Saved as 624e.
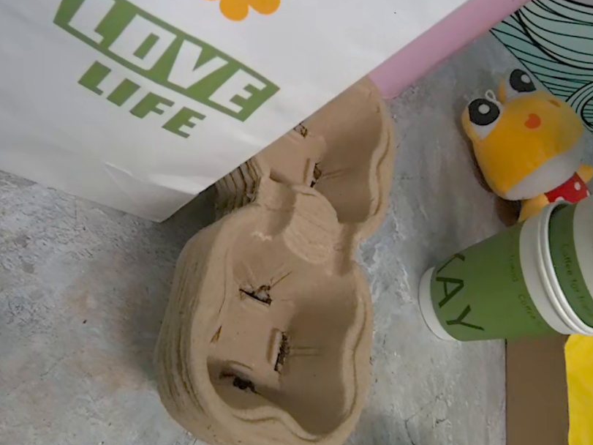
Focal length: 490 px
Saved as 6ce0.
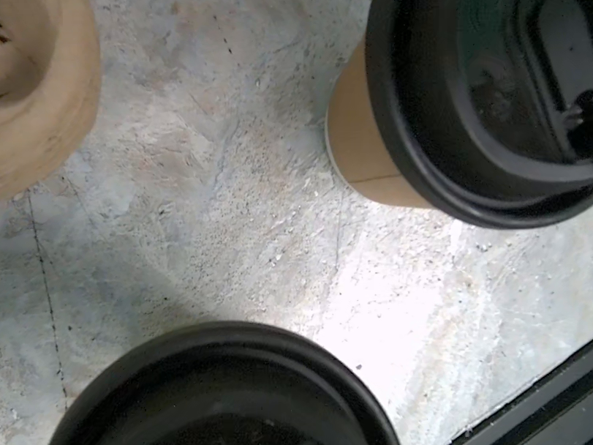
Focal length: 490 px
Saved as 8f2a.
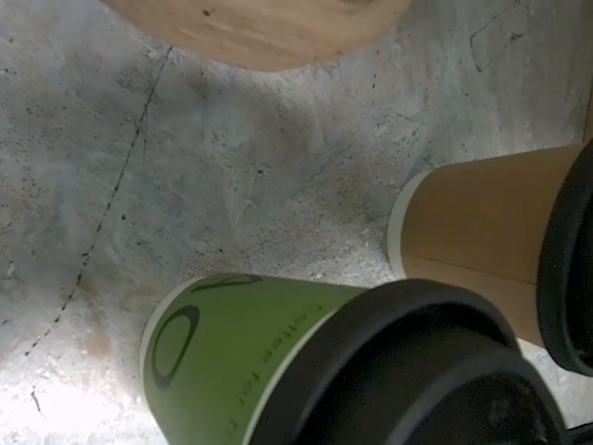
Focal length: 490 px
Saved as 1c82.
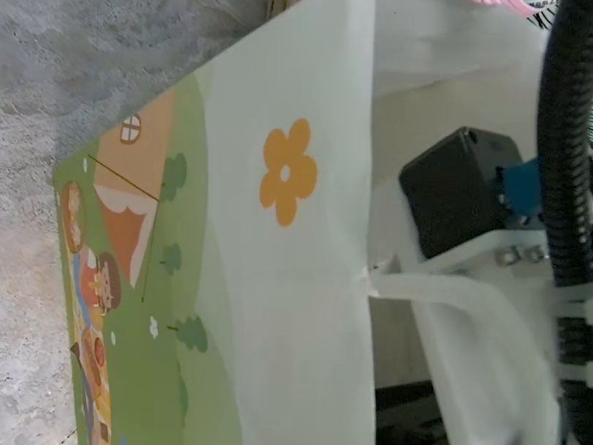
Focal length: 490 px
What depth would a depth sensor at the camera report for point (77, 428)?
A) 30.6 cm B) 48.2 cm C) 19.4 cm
A) 30.6 cm
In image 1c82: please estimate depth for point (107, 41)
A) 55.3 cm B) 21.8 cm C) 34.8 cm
C) 34.8 cm
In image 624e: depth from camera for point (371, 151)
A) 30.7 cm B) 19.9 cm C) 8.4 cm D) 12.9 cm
A) 30.7 cm
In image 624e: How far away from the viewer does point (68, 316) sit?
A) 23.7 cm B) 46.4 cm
A) 23.7 cm
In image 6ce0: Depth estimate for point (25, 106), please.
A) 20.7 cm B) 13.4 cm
B) 13.4 cm
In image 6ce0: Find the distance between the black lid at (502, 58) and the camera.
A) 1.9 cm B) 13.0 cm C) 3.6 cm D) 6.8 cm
B) 13.0 cm
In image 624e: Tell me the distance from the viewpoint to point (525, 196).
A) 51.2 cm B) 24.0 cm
A) 51.2 cm
